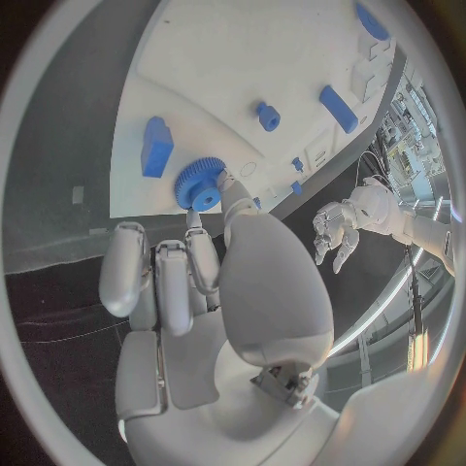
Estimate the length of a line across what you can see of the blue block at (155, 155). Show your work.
Actual span: about 2.9 cm
Endpoints: (153, 177), (161, 119)
Span in pixels = sqrt((161 - 153)^2 + (177 - 119)^2) = 59 px
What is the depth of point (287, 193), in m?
0.334
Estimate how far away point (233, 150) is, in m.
0.120
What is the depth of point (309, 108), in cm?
8.8
